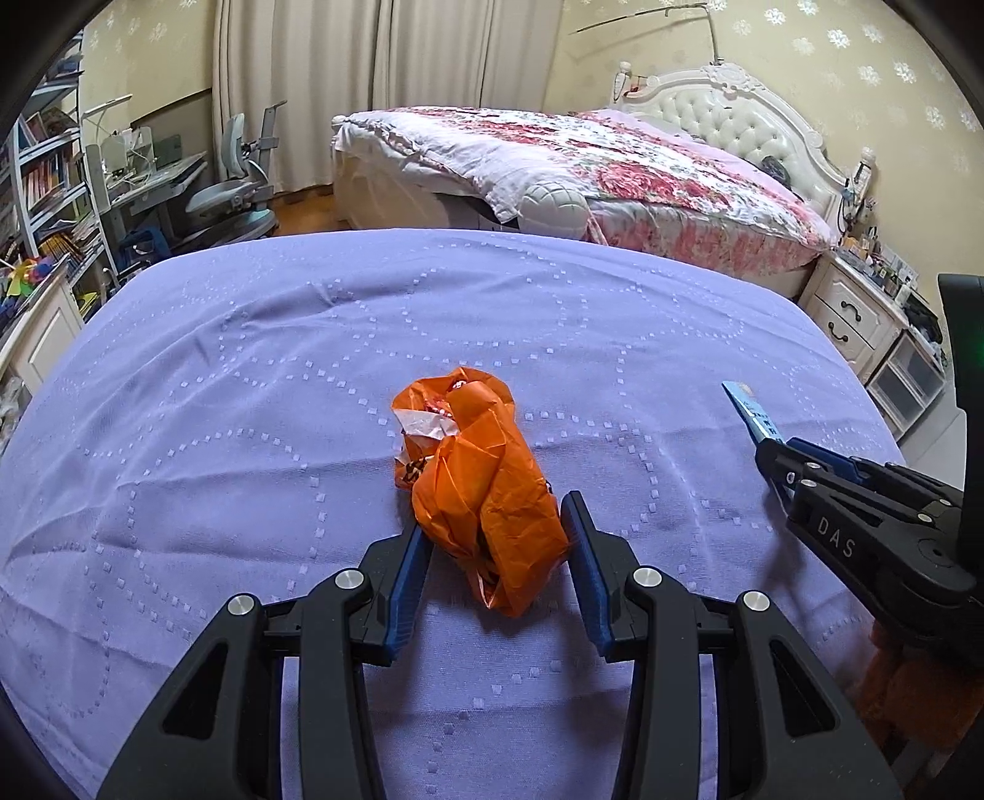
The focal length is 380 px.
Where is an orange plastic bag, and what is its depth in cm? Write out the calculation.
Location: (483, 501)
Edges: (417, 519), (539, 468)
Span in pixels = √((539 - 417)² + (519 - 468)²) = 132 px
Real span ≈ 3.6 cm
Depth = focal length × real span / span in pixels = 380 × 3.6 / 132 = 10.4 cm
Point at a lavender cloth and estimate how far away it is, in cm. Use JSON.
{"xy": [206, 448], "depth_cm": 13.4}
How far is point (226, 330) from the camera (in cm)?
18.3
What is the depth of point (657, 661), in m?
0.050
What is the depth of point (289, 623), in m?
0.063
